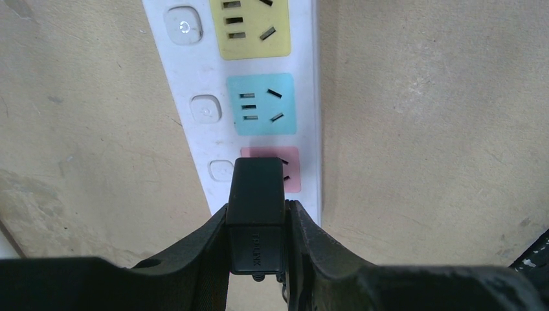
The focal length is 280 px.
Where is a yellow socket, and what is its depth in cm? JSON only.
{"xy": [250, 26], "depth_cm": 12.3}
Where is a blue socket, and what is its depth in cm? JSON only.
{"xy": [261, 103], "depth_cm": 14.3}
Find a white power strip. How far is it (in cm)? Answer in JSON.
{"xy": [195, 78], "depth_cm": 14.0}
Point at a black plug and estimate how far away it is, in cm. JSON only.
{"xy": [257, 214], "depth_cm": 11.4}
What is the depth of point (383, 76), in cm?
15.8
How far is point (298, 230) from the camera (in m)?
0.096
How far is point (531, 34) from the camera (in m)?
0.137
